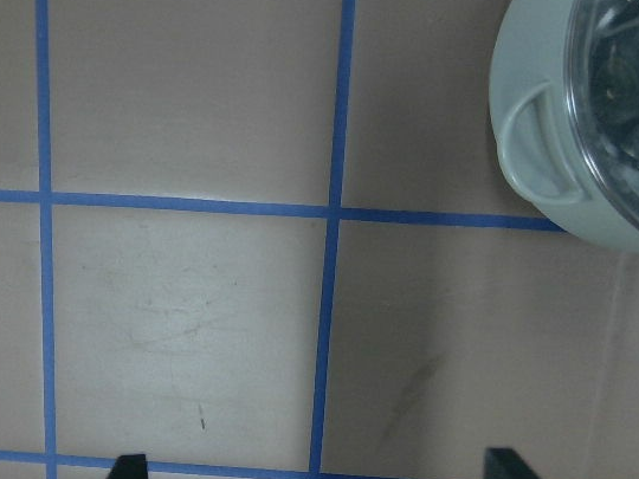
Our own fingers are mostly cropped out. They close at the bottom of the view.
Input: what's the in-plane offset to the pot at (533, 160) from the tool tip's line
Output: Right: 151 mm / up: 105 mm
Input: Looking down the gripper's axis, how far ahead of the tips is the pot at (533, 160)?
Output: 190 mm
